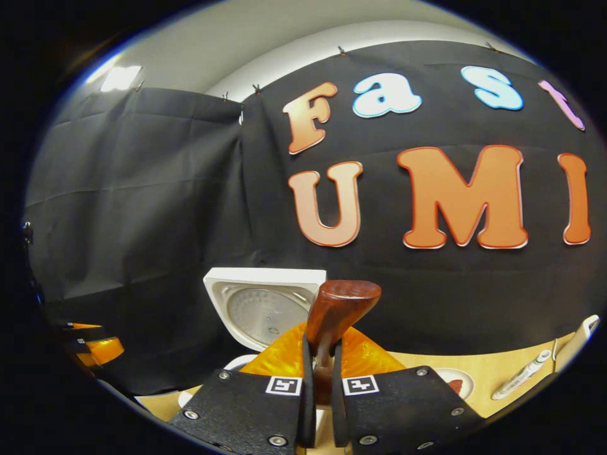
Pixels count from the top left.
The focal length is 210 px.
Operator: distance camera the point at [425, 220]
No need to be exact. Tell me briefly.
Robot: Roughly 49 cm.
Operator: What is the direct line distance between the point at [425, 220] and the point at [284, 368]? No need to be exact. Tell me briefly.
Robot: That's roughly 55 cm.
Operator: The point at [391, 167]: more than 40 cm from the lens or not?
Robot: yes
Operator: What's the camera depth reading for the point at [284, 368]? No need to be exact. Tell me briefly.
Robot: Its depth is about 8 cm.
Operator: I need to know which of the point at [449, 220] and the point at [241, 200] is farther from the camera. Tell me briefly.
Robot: The point at [241, 200], by depth.
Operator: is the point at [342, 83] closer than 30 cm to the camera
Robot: no
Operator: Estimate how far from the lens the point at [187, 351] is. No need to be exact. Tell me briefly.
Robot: Estimated at 71 cm.
